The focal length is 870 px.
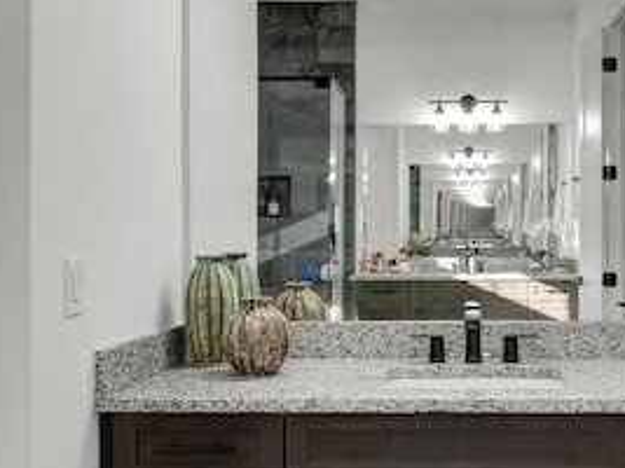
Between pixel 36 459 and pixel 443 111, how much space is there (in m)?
1.50

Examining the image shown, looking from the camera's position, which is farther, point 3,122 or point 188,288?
point 188,288

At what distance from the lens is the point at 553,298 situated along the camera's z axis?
2431 mm

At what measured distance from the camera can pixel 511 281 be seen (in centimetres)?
249

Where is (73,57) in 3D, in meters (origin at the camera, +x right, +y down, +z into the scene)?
(-0.47, -0.36, 1.86)

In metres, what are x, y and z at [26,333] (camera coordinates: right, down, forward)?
(-0.51, 0.18, 1.68)

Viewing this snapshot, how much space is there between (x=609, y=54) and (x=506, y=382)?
1005 mm

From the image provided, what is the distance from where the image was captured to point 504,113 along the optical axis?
2557 millimetres

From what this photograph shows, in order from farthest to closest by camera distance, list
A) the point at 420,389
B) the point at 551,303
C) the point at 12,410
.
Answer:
1. the point at 551,303
2. the point at 420,389
3. the point at 12,410

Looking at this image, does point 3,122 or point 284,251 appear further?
point 284,251

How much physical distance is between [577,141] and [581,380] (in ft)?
2.46

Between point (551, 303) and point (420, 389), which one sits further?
point (551, 303)

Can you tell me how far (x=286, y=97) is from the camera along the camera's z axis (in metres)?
2.57

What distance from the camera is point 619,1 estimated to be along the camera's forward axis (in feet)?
7.85

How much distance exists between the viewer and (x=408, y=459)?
6.28 feet

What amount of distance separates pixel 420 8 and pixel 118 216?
109 cm

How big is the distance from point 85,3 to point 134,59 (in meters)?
0.30

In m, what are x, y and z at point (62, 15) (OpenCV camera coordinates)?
(-0.48, -0.43, 1.81)

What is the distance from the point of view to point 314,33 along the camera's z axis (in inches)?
101

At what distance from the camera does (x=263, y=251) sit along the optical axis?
8.49 ft

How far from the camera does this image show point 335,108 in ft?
8.50

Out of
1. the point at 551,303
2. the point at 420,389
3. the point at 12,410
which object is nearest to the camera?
the point at 12,410

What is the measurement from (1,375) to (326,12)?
140 centimetres
